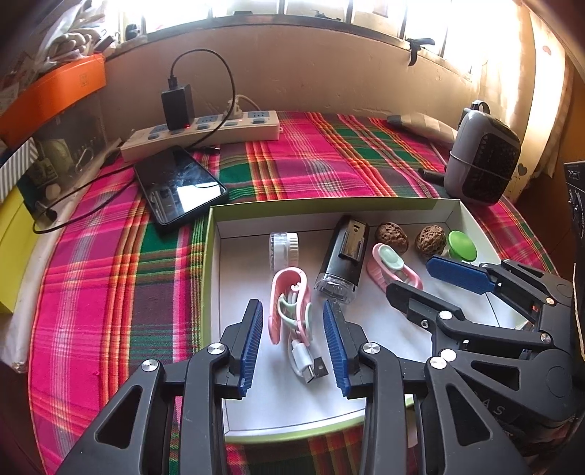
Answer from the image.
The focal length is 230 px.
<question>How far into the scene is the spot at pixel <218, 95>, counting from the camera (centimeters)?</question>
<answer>36.1 centimeters</answer>
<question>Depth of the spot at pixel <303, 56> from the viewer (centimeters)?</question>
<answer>33.0 centimeters</answer>
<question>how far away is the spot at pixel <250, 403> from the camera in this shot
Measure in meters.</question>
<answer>0.106 meters</answer>
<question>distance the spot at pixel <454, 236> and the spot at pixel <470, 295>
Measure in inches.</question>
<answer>2.3 inches</answer>
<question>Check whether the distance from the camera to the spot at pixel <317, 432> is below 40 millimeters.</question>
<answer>no</answer>
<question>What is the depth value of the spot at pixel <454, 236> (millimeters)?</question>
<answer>158 millimeters</answer>
